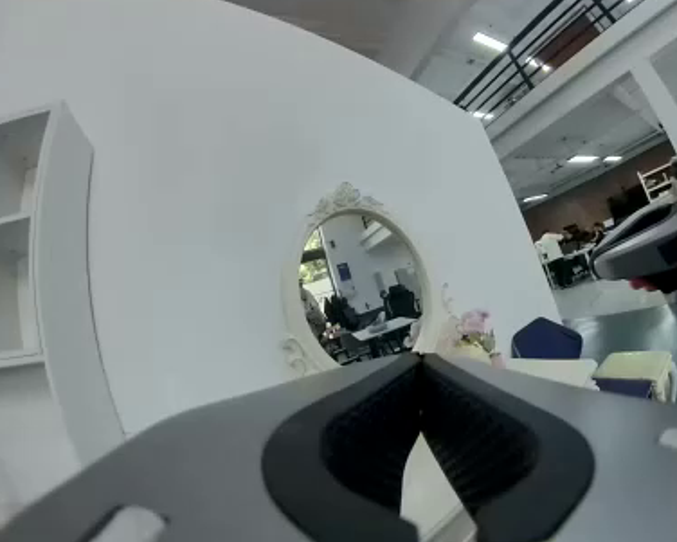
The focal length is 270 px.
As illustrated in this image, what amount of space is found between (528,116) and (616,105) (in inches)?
53.43

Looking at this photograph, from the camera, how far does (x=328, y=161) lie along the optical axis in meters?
0.985

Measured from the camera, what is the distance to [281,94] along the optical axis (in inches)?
38.62

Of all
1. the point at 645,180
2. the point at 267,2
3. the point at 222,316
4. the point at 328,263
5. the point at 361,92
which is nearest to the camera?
the point at 222,316

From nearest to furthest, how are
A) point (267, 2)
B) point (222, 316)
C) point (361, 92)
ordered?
point (222, 316) → point (361, 92) → point (267, 2)

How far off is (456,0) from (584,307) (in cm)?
523.1

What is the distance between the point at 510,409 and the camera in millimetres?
64

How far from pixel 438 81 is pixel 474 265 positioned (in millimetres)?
4917

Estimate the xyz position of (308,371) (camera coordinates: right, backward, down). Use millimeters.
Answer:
(-93, -811, 295)

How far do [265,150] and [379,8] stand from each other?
13.930 feet

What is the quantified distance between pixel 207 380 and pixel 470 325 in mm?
798

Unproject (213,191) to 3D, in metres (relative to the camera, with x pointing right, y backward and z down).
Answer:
(-0.411, -0.859, -0.241)

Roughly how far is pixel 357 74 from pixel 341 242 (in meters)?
0.853

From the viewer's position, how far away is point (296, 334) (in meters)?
0.816

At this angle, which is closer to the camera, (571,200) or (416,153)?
(416,153)

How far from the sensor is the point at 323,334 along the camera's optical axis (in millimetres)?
865

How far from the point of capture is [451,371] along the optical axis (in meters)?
0.092

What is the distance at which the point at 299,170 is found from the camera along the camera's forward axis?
3.113ft

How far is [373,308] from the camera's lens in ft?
3.105

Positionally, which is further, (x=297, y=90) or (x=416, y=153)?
(x=416, y=153)

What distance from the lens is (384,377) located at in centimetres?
9.5

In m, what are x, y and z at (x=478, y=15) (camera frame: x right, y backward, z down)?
(1.916, -2.701, -3.969)
